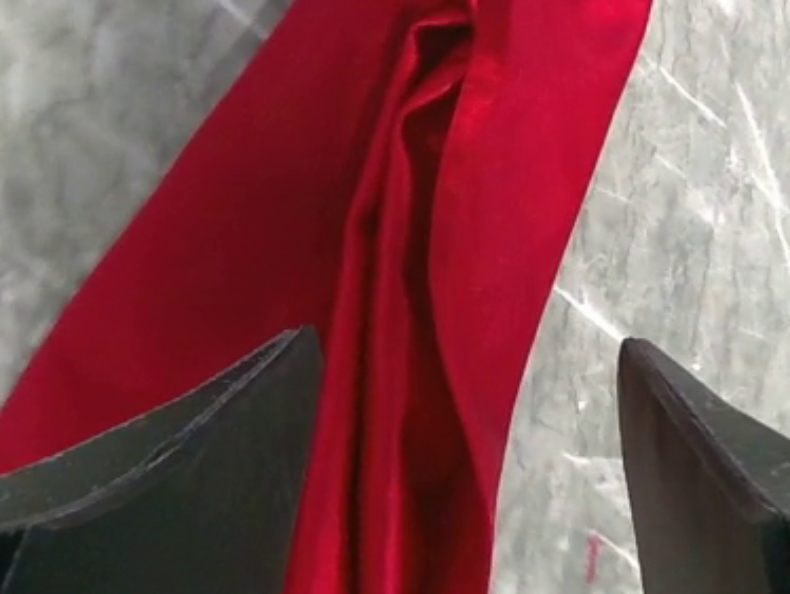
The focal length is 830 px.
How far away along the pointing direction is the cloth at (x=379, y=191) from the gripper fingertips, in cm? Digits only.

6.0

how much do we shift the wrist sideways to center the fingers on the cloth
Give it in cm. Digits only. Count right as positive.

-2.4

